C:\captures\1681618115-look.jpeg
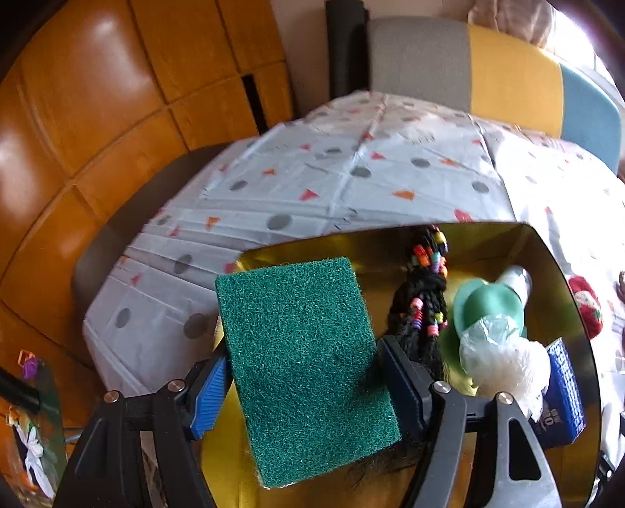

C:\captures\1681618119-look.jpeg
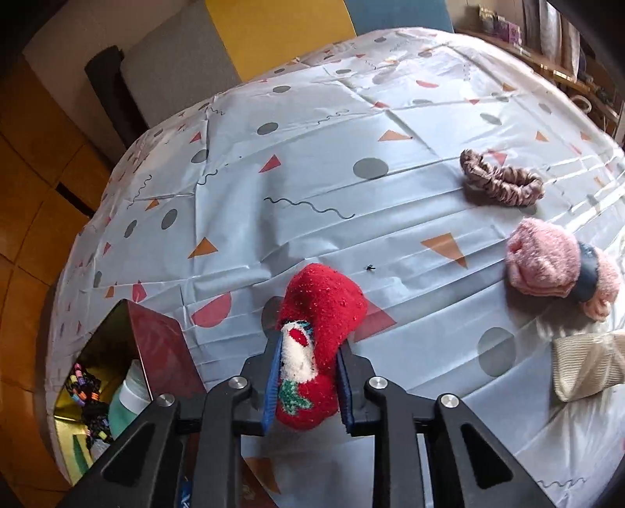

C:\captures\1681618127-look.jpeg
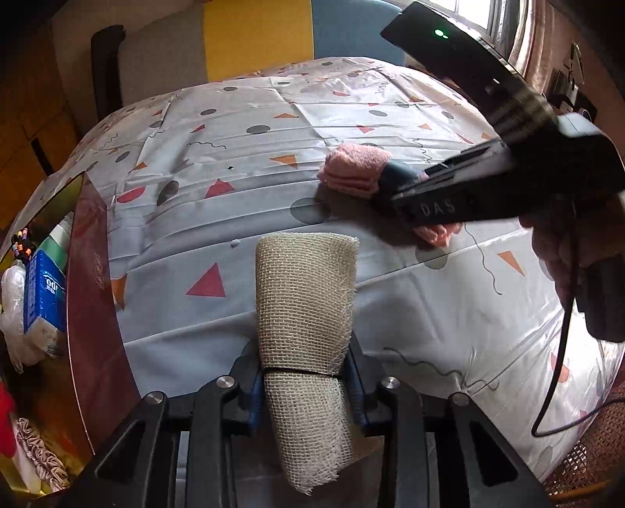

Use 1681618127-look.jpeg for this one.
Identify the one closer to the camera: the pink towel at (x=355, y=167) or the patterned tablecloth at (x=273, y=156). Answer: the pink towel
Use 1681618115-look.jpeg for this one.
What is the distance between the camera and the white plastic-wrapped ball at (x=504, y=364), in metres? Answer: 0.090 m
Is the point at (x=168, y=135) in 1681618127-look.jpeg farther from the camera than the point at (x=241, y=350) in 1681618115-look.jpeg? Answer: yes
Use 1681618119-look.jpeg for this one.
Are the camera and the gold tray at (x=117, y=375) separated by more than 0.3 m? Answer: no
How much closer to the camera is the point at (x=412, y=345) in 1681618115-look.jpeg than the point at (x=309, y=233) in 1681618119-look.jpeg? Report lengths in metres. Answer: 0.044 m
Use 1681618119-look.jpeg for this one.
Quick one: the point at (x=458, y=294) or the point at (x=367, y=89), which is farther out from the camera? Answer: the point at (x=367, y=89)
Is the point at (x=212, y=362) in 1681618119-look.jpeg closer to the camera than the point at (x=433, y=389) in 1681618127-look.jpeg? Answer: no
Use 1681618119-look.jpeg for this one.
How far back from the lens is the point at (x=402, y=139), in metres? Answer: 0.197 m
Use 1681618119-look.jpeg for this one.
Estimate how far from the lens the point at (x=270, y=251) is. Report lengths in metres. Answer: 0.179 m
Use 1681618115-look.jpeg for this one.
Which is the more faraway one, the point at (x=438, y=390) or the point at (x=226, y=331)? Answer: the point at (x=226, y=331)
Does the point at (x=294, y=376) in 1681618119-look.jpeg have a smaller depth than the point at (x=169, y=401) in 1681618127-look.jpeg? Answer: no
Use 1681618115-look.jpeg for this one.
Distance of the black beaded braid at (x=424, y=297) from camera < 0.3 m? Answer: yes
